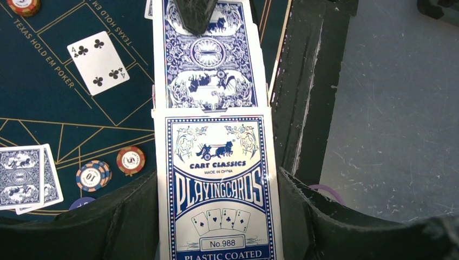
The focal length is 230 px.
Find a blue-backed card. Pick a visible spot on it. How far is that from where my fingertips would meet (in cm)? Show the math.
Where the fingertips would meet: pixel (220, 170), depth ≈ 14.8 cm
Blue-backed card: pixel (21, 158), depth ≈ 33.4 cm
Ahead = object depth - fingertip depth = 33.4 - 14.8 = 18.6 cm
Right of the fingertips ≈ -30.0 cm
Down from the fingertips ≈ 1.4 cm
Total distance = √(ahead² + right² + down²) = √(18.6² + (-30.0)² + 1.4²) = 35.3 cm
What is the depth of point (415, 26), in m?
0.444
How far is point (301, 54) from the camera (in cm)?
40.9
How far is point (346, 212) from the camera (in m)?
0.073
